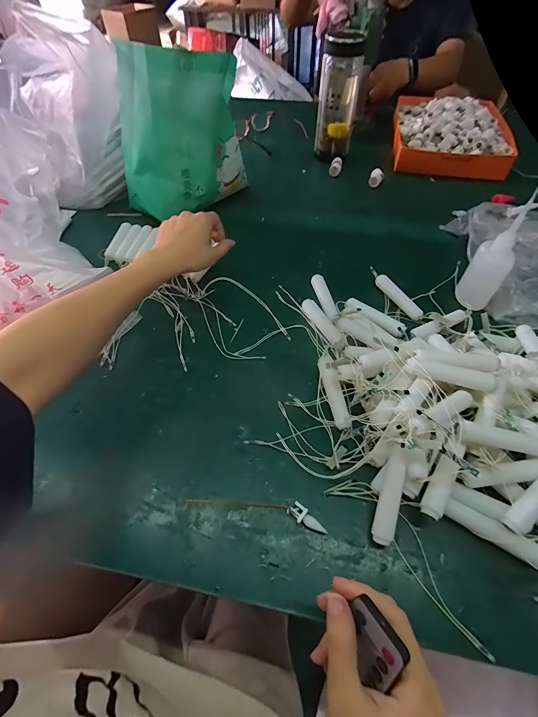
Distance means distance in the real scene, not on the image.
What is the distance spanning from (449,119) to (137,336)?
2.540 feet

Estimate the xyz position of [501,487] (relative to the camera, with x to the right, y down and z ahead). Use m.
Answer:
(0.219, 0.122, 0.319)

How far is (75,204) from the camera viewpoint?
2.200 ft

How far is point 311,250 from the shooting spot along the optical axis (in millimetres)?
584

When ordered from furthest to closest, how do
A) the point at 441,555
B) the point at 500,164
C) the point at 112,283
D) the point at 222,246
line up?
the point at 500,164 > the point at 222,246 > the point at 112,283 > the point at 441,555

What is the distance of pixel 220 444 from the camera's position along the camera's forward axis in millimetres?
376

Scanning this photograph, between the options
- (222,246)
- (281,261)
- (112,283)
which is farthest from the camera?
(281,261)

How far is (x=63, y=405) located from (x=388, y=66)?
3.251ft

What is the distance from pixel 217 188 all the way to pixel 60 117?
279 mm

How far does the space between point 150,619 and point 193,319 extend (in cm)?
46.6

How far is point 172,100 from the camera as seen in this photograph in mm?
485

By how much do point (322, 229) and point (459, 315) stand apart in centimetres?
28.9

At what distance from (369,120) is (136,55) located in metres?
0.582

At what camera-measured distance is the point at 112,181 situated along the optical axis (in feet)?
2.188

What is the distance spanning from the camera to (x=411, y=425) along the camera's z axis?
0.318m

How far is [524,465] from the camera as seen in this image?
12.52 inches

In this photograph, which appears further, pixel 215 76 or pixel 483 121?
pixel 483 121

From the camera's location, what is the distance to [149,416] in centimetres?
39.9

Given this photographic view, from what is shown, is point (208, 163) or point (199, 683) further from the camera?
point (208, 163)

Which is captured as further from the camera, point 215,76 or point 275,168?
point 275,168

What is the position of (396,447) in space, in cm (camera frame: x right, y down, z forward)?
(12.2, 8.6, 32.6)

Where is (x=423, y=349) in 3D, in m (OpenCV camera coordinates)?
(0.170, -0.010, 0.372)

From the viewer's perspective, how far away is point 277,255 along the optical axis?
57.4 cm
